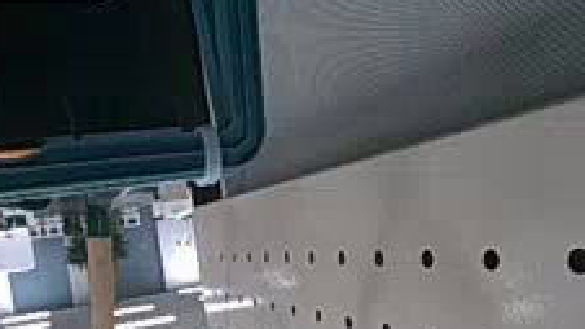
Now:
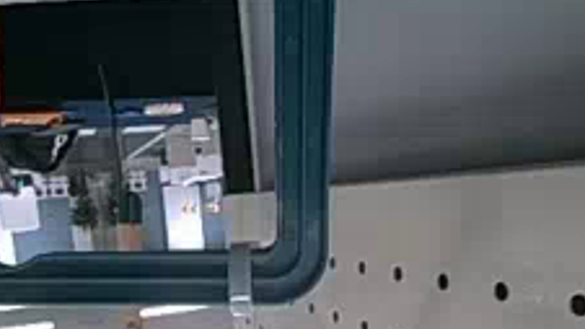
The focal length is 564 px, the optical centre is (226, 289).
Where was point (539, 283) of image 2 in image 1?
[458, 245]
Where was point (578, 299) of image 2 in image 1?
[489, 254]
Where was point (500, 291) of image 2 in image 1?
[426, 258]
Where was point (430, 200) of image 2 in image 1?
[363, 182]
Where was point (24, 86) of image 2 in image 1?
[10, 127]
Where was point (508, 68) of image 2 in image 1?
[426, 53]
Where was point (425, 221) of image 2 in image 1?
[360, 203]
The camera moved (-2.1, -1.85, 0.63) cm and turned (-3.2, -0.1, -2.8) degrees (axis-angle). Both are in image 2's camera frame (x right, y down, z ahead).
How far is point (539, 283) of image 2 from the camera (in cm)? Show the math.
Same point in image 1: (458, 245)
Lens distortion: small
With the camera's turn undone = (458, 245) rotated by (3.2, 0.1, 2.8) degrees = (463, 225)
Parallax in x = 463 - 539 = -76 px
Pixels from centre = 463 - 226 = 237 px
Depth = (focal length * move right - pixels from centre * move ahead) / parallax = (564 * (-2.1) - 237 * 0.63) / (-76) = (-1184.4 - 149.31) / (-76) = -1333.71 / (-76) = 17.5 cm
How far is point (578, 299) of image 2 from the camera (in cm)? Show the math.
Same point in image 1: (489, 254)
Lens distortion: small
With the camera's turn undone = (489, 254) rotated by (3.2, 0.1, 2.8) degrees = (494, 235)
Parallax in x = 494 - 578 = -84 px
Pixels from centre = 494 - 226 = 268 px
Depth = (focal length * move right - pixels from centre * move ahead) / parallax = (564 * (-2.1) - 268 * 0.63) / (-84) = (-1184.4 - 168.84) / (-84) = -1353.24 / (-84) = 16.1 cm
